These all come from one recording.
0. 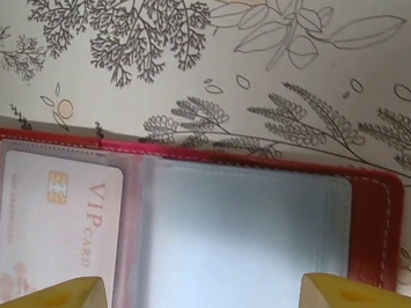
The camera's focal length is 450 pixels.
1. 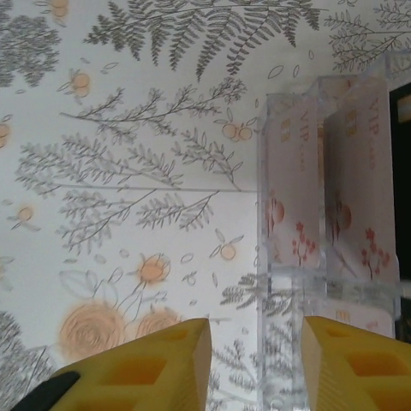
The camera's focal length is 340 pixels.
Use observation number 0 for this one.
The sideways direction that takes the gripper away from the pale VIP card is right.
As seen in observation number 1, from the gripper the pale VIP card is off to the right.
